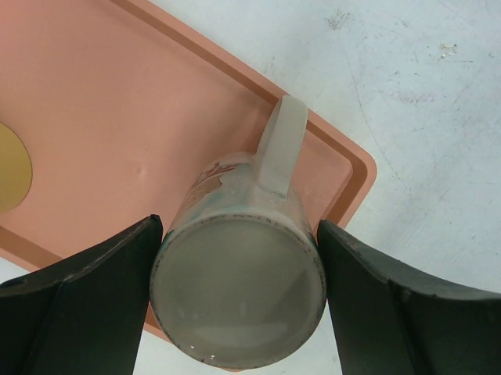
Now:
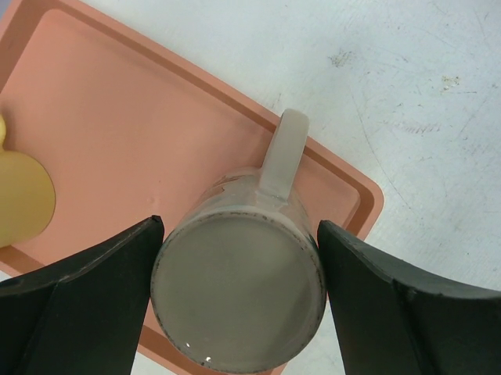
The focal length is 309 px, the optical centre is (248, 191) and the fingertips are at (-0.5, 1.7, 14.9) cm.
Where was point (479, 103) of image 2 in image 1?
[474, 73]
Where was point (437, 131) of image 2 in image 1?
[431, 101]
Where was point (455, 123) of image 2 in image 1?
[449, 93]
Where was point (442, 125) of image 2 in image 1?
[436, 95]
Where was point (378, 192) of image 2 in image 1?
[371, 164]
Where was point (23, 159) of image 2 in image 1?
out of view
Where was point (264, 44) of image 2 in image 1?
[258, 1]
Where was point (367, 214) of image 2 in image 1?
[359, 186]
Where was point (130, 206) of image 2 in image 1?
[115, 176]
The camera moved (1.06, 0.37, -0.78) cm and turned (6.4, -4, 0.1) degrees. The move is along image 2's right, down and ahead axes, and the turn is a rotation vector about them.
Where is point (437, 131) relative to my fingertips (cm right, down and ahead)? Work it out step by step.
Match in image 1: (431, 101)
Lens distortion: small
Without the rotation = (431, 101) rotated by (-6.4, 4, -0.1) degrees = (456, 134)
Disparity in x = 456 − 437 = 19 px
Pixels from centre = 456 − 248 = 208 px
Depth = (focal length × move right − pixels from centre × move ahead) / disparity = (309 × 1.06 − 208 × (-0.78)) / 19 = (327.54 − (-162.24)) / 19 = 489.78 / 19 = 25.8 cm
Right of the camera = (x − centre x) × depth / focal length = (437 − 248) × 25.8 / 309 = 15.8 cm
Down from the camera = (y − centre y) × depth / focal length = (131 − 191) × 25.8 / 309 = -5.0 cm
From the fingertips = (right, down, depth) − fingertips = (15.8, -5.0, 25.8) − (-0.5, 1.7, 14.9) = (16.3, -6.7, 10.9) cm
Between the fingers? no
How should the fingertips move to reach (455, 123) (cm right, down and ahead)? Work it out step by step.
Match in image 1: (449, 93)
Lens distortion: small
Without the rotation = (449, 93) rotated by (-6.4, 4, -0.1) degrees = (474, 126)
Disparity in x = 474 − 455 = 19 px
Pixels from centre = 474 − 248 = 226 px
Depth = (focal length × move right − pixels from centre × move ahead) / disparity = (309 × 1.06 − 226 × (-0.78)) / 19 = (327.54 − (-176.28)) / 19 = 503.82 / 19 = 26.5 cm
Right of the camera ≈ 18.0 cm
Down from the camera ≈ -5.9 cm
From the fingertips = (right, down, depth) − fingertips = (18.0, -5.9, 26.5) − (-0.5, 1.7, 14.9) = (18.5, -7.6, 11.6) cm
Between the fingers? no
